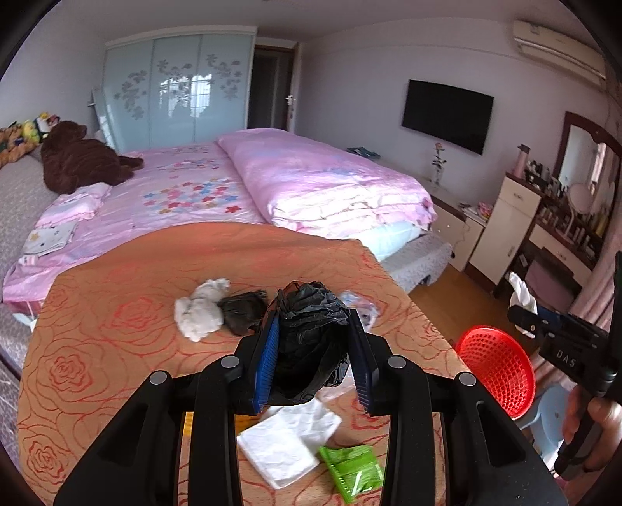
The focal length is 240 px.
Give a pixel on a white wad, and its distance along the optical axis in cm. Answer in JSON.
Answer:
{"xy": [200, 311], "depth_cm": 22.7}

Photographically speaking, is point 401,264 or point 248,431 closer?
point 248,431

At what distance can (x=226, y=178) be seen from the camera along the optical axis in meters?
1.080

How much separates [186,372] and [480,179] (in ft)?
7.017

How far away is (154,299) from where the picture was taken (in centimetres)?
27.5

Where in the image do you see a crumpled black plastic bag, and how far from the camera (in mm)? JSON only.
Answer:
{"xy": [311, 343], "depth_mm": 105}

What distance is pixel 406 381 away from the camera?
0.063 metres

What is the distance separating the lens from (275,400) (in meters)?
0.102

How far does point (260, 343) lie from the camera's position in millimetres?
83

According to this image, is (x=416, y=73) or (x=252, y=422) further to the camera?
(x=416, y=73)

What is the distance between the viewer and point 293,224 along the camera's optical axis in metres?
0.735

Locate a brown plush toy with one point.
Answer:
(78,164)

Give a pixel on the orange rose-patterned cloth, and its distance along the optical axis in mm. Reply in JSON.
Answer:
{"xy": [117, 350], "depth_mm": 197}

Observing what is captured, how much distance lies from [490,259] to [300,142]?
1536 millimetres

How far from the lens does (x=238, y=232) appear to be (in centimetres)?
47.0

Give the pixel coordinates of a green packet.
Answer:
(352, 471)

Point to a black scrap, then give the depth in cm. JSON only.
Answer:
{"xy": [243, 308], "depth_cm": 23.9}

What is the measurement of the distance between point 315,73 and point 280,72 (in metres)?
0.586

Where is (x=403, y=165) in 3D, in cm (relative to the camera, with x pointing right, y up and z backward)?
(96.0, 97.2, -223.1)

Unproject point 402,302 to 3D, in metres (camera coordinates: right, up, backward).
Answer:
(0.140, -0.066, -0.345)

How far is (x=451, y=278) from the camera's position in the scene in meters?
1.430

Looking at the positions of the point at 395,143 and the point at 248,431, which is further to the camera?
the point at 395,143

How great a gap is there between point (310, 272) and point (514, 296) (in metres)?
0.288
